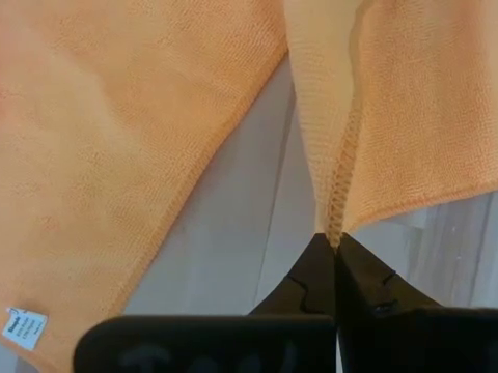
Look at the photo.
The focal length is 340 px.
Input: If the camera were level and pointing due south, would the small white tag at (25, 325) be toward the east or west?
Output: East.
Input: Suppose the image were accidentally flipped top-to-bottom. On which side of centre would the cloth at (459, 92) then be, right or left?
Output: Right.
